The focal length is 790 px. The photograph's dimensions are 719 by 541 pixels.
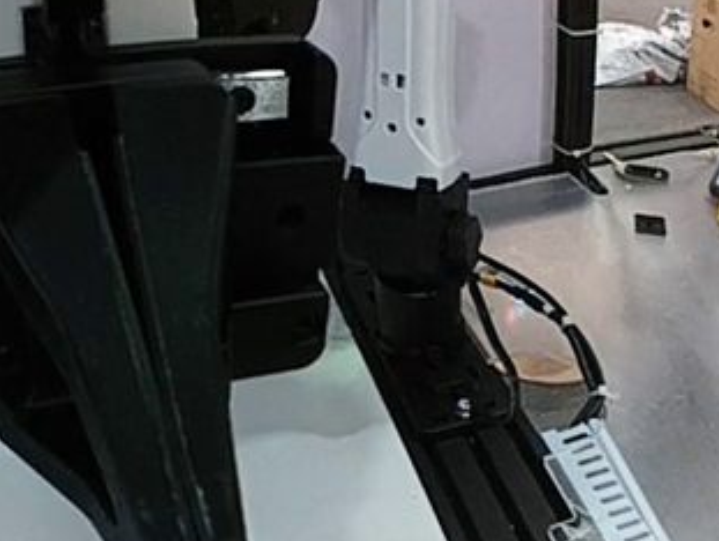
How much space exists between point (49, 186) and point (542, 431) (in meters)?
0.468

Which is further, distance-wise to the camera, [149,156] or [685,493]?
[685,493]

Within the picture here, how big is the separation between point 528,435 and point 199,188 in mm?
452

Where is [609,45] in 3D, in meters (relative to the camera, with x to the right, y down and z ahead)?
(0.955, -0.841, 2.828)

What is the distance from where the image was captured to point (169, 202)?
0.358 feet

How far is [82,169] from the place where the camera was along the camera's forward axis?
0.361 ft

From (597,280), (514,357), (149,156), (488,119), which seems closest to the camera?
(149,156)

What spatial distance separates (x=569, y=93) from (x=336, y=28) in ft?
0.827

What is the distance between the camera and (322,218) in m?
0.162

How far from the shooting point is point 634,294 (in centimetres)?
64.1

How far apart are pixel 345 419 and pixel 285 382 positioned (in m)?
0.062

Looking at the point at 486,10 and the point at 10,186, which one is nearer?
the point at 10,186

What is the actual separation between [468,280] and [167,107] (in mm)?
448

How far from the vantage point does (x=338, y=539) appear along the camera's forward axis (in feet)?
1.517

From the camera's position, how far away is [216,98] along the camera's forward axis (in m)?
0.124

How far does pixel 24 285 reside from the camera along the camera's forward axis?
9.9cm

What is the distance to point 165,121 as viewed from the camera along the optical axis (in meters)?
0.118

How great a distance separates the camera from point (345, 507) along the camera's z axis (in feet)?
1.590

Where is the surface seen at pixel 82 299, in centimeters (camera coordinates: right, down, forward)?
(-3.5, 0.3, 9.7)

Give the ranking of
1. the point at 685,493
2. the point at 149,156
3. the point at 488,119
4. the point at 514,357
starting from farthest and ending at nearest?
the point at 488,119 > the point at 514,357 > the point at 685,493 > the point at 149,156

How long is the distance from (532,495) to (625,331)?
18.2cm

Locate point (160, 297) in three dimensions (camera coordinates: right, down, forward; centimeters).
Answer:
(-2.5, 0.3, 9.9)

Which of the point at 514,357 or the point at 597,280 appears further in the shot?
the point at 597,280
